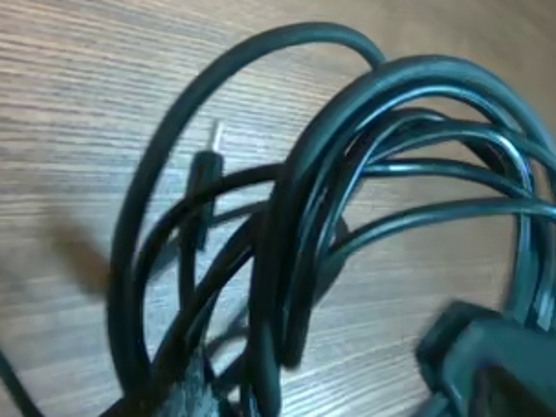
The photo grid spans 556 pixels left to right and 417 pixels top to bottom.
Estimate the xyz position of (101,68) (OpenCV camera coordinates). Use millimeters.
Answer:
(-67, -54, 234)

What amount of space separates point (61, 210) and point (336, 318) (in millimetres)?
182

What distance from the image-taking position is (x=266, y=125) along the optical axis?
0.976ft

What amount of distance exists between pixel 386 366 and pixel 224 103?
0.219 m

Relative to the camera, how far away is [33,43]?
216 mm

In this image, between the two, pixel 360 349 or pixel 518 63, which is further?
pixel 518 63

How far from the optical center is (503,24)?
47.4cm

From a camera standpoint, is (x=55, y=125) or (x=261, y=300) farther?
(x=55, y=125)

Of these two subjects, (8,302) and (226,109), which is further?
(226,109)

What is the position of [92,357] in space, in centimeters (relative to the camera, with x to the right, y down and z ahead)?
(-7.2, 5.8, 24.7)

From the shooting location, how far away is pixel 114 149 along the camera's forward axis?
0.793ft

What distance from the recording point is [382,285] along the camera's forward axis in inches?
15.22

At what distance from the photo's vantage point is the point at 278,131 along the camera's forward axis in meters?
0.304

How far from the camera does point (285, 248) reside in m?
0.121

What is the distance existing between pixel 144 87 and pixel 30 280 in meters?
0.085

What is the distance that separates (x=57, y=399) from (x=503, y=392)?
0.663 feet

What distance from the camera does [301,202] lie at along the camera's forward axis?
12.0 cm
